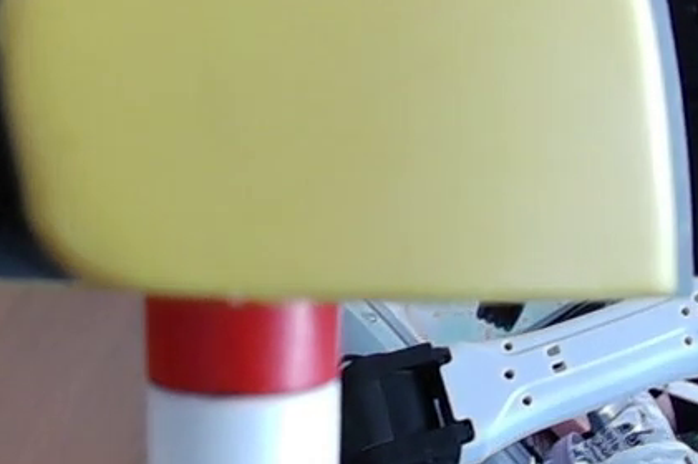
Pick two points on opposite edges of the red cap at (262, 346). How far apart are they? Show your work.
Physical size ≈ 1.3 cm
Endpoints: (146, 346), (337, 346)
Size in the image = 337 - 146 = 191 px
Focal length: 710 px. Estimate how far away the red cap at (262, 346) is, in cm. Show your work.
Distance from the camera = focal length × physical size / size in the image = 710 × 1.3 / 191 = 4.8 cm
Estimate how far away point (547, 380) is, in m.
0.359
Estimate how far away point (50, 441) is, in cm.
34.6
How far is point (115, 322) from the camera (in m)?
0.433
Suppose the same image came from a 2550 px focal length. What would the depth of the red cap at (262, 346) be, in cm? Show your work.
Distance from the camera = focal length × physical size / size in the image = 2550 × 1.3 / 191 = 17.4 cm
